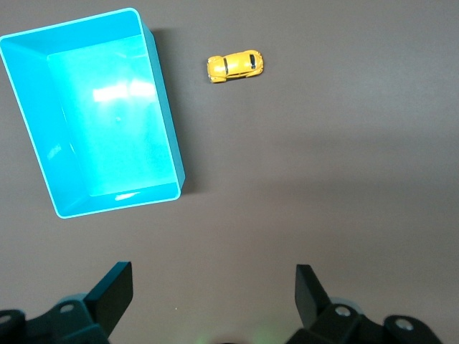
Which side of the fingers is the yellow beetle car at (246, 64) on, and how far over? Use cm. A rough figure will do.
right: 4
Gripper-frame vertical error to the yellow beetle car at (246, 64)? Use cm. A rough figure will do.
up: 24
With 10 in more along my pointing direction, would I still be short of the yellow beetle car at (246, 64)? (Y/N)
Y
